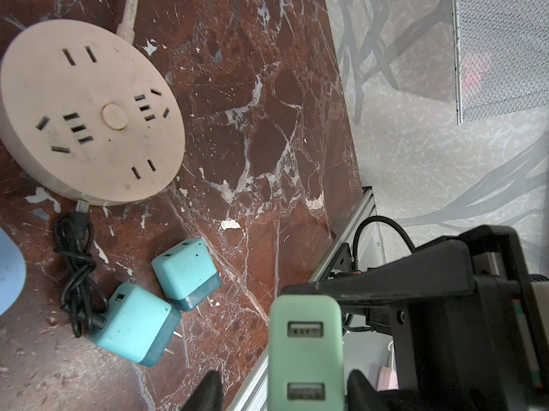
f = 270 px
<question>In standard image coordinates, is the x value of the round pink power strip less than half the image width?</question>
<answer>yes</answer>
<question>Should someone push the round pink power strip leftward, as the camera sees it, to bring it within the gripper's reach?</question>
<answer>no</answer>
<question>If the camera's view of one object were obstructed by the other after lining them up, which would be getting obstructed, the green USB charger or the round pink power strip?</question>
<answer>the round pink power strip</answer>
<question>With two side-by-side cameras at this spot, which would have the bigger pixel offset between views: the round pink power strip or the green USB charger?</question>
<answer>the green USB charger</answer>
